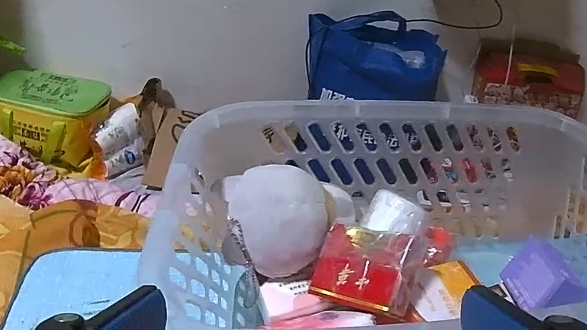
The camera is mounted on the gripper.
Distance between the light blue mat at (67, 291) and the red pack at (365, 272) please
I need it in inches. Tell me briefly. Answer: Just about 9 inches.
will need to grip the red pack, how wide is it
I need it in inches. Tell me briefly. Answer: My estimate is 2 inches.
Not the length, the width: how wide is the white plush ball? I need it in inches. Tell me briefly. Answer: I'd put it at 3 inches.
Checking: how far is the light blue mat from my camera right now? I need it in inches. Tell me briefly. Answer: Around 12 inches.
